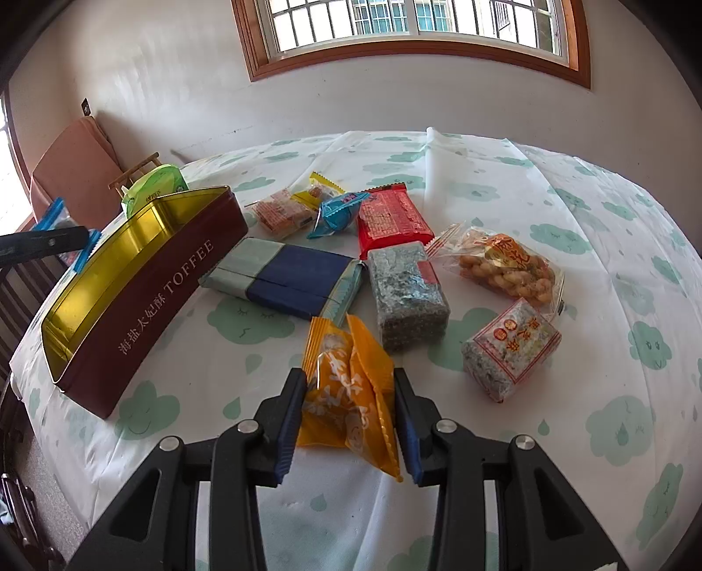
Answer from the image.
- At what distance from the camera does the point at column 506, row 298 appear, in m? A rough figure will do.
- 0.15 meters.
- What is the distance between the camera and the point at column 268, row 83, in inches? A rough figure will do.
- 36 inches.
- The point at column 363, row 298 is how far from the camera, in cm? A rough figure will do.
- 17 centimeters.
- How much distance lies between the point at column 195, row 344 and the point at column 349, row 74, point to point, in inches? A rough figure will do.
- 47 inches.
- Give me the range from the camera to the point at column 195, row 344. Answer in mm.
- 168 millimeters.
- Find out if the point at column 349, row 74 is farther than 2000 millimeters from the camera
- Nope.
